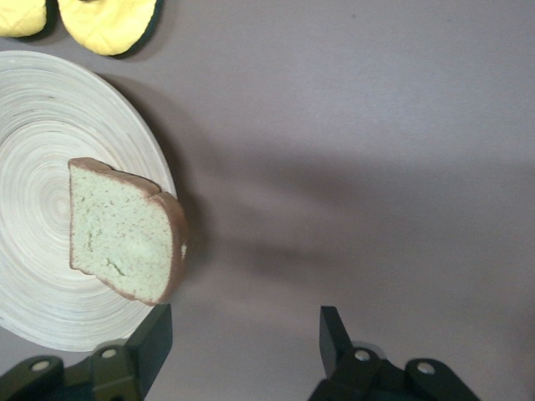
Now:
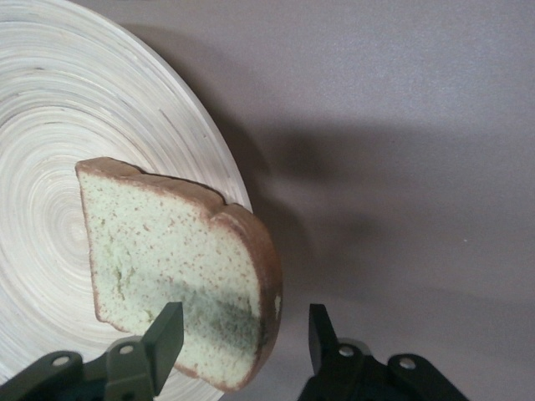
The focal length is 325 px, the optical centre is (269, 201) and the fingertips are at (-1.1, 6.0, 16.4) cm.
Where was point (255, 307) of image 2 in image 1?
[169, 249]
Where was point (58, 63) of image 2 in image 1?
[65, 96]
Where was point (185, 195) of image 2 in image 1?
[137, 184]
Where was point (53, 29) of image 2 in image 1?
[66, 78]
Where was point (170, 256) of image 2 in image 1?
[124, 221]
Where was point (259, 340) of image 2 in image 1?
[171, 270]
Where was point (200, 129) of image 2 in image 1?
[149, 147]
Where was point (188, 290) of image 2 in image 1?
[134, 242]
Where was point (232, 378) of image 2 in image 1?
[155, 296]
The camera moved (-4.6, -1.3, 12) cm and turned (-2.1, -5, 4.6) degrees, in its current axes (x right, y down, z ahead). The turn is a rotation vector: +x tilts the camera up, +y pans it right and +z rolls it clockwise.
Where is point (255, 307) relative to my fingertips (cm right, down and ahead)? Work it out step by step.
Match in image 1: (169, 249)
Lens distortion: small
With the camera's turn undone = (169, 249) rotated by (2.1, 5, -4.6) degrees = (203, 242)
Parallax in y = 242 - 307 = -65 px
Pixels from centre = 242 - 201 = 41 px
Depth = (focal length * move down - pixels from centre * move ahead) / parallax = (325 * (-1.3) - 41 * 12) / (-65) = (-422.5 - 492) / (-65) = -914.5 / (-65) = 14.1 cm
Right of the camera = (x - centre x) * depth / focal length = (255 - 269) * 14.1 / 325 = -0.6 cm
Down from the camera = (y - centre y) * depth / focal length = (307 - 201) * 14.1 / 325 = 4.6 cm
Offset = (right, down, depth) - fingertips = (-0.6, 4.6, 14.1) - (-1.1, 6.0, 16.4) = (0.5, -1.4, -2.3) cm
Between the fingers? maybe
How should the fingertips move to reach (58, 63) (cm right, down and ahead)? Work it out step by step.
Match in image 1: (65, 96)
Lens distortion: small
With the camera's turn undone = (65, 96) rotated by (2.1, 5, -4.6) degrees = (93, 103)
Parallax in y = 103 - 63 = 40 px
Pixels from centre = 103 - 201 = -98 px
Depth = (focal length * move down - pixels from centre * move ahead) / parallax = (325 * (-1.3) - (-98) * 12) / 40 = (-422.5 - (-1176)) / 40 = 753.5 / 40 = 18.8 cm
Right of the camera ~ -12.4 cm
Down from the camera ~ -8.2 cm
Offset = (right, down, depth) - fingertips = (-12.4, -8.2, 18.8) - (-1.1, 6.0, 16.4) = (-11.3, -14.2, 2.4) cm
Between the fingers? no
